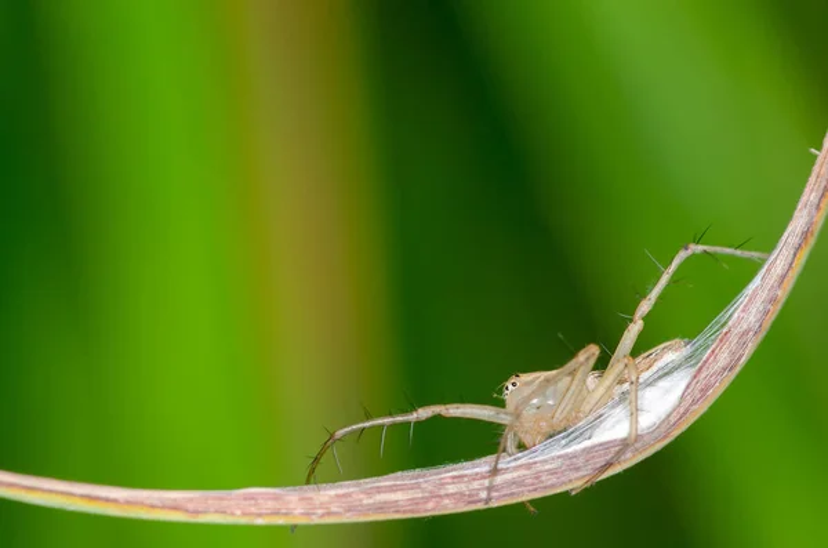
distance camera to the spider seen at column 558, row 387 (millimeters) = 56
distance from camera to the spot at column 204, row 347 (millimeters) = 50
line length the spot at column 204, row 347 to the spider seen at column 558, row 387 (millimeters) = 16
depth to the spot at column 25, row 131 (millimeters) = 52
measured distance the spot at column 25, row 131 to the spot at column 721, row 231 (millimeters) = 27
camera range to the spot at column 580, row 104 (millimeters) = 52
the spot at column 721, row 231 depth from viewpoint (millimeters) = 50
